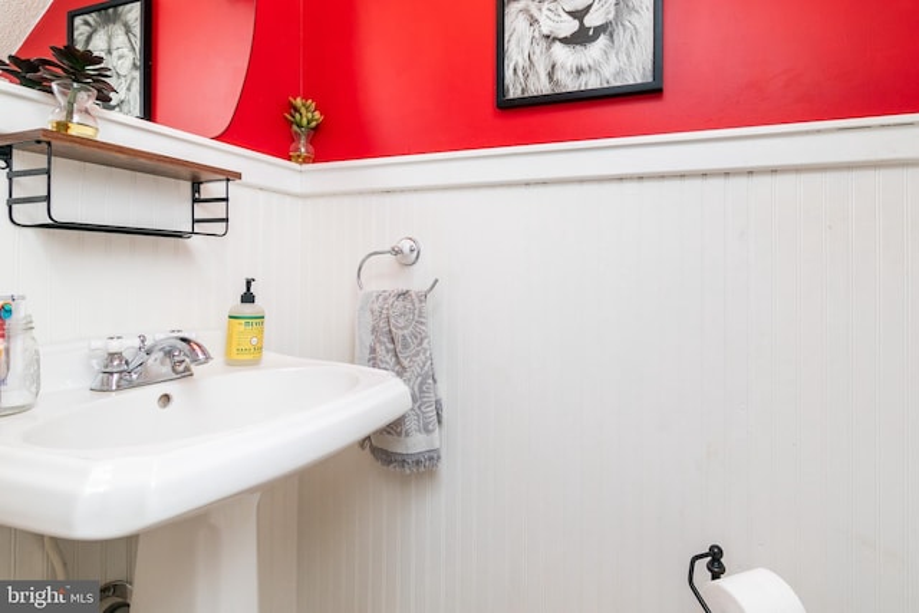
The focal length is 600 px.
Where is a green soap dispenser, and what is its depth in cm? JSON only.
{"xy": [246, 329], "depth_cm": 118.4}
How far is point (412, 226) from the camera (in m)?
1.36
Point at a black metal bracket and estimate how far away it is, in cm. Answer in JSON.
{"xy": [210, 200], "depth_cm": 117.0}
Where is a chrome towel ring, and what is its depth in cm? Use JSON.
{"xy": [401, 254], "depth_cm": 135.1}
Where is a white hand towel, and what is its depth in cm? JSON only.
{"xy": [412, 365], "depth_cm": 127.6}
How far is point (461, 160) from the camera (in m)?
1.30
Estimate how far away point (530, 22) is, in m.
1.26
